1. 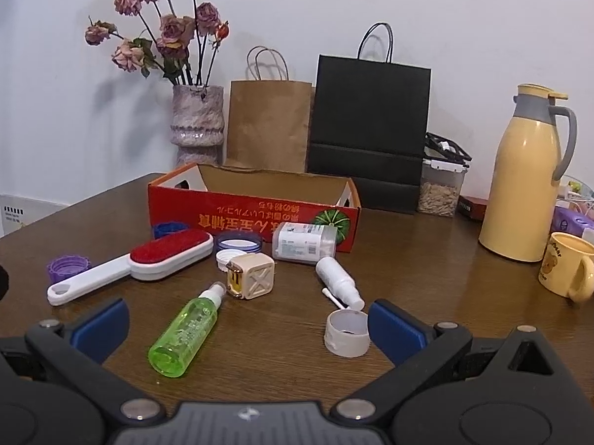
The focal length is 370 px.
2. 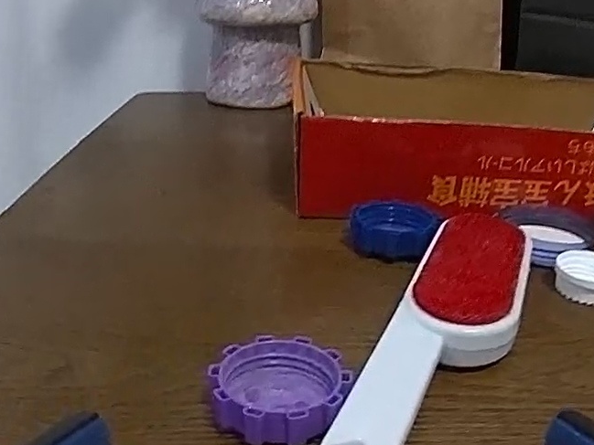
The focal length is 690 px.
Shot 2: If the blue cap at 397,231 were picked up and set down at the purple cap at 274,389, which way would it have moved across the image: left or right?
left
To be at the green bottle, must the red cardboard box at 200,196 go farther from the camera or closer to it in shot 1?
closer
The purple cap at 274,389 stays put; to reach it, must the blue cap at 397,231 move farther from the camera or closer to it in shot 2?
closer
